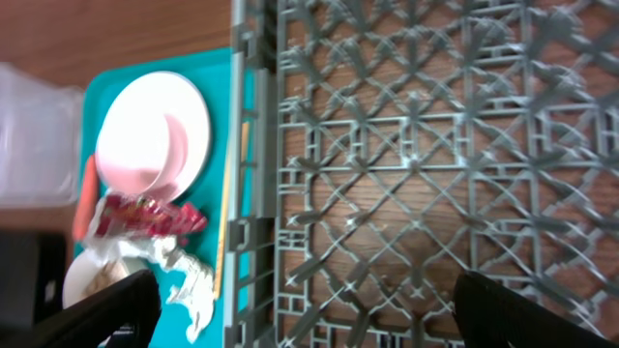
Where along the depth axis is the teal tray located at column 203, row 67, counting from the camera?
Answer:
About 43.3 centimeters.
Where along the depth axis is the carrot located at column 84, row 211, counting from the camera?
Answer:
About 45.1 centimeters.
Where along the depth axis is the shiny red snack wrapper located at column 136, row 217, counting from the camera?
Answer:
About 39.4 centimeters.
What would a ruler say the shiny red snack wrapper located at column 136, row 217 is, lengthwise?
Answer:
Roughly 12.8 centimeters at its longest.
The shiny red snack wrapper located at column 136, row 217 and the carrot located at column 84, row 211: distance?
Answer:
approx 12.1 centimeters
